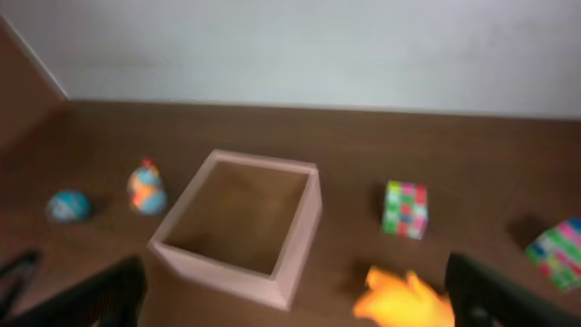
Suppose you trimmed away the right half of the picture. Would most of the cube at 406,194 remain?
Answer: No.
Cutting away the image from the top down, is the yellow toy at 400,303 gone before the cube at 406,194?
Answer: No.
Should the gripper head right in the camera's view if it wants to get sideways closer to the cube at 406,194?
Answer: Yes.
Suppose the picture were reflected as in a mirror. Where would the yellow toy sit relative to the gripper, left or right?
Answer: Left.
